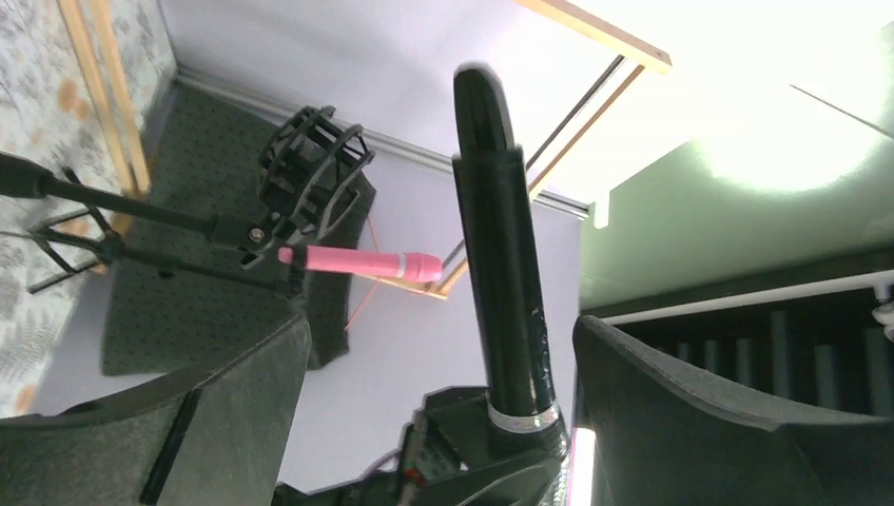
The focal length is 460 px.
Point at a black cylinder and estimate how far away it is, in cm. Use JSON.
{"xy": [488, 166], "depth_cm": 18.8}
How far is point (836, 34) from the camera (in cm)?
62.2
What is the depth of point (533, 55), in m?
0.71
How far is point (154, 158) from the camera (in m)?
0.75
